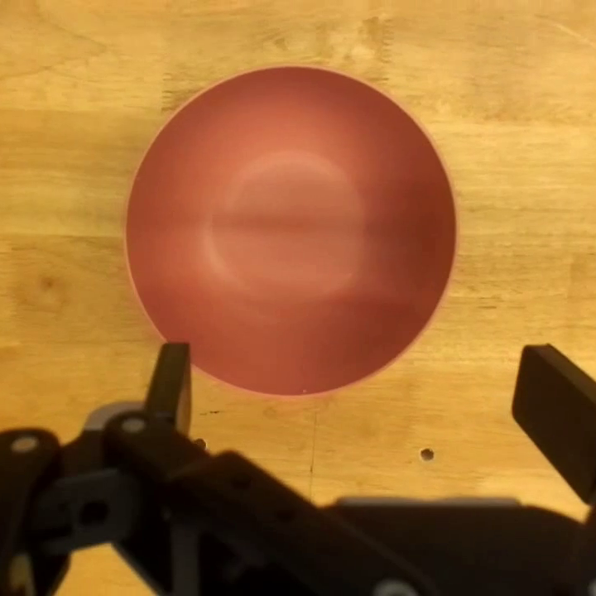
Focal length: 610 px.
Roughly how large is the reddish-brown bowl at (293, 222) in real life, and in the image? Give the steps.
Real size: about 17.1 cm
Edge pixels: (126, 230), (455, 230)
Apparent size = 455 - 126 = 329 px
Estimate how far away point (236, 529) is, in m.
0.08
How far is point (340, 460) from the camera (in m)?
0.43
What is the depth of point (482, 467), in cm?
42.5
